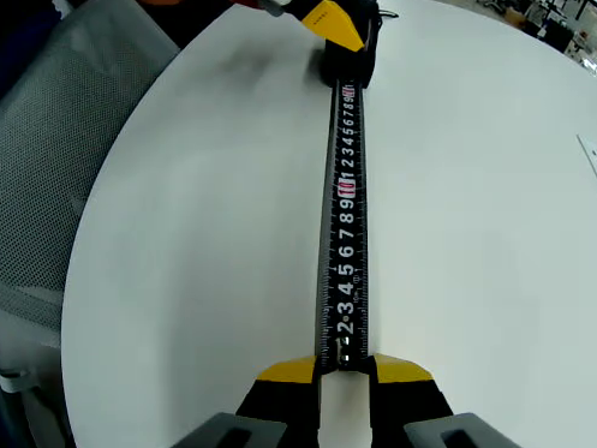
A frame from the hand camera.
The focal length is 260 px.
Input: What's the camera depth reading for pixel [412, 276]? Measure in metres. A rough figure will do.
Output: Maybe 0.14 meters.
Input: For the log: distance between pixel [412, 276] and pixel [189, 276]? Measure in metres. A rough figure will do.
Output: About 0.14 meters.
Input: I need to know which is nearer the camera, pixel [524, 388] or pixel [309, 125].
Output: Pixel [524, 388].
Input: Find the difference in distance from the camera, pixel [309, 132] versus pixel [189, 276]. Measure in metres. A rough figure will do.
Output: Roughly 0.03 meters farther from the camera.
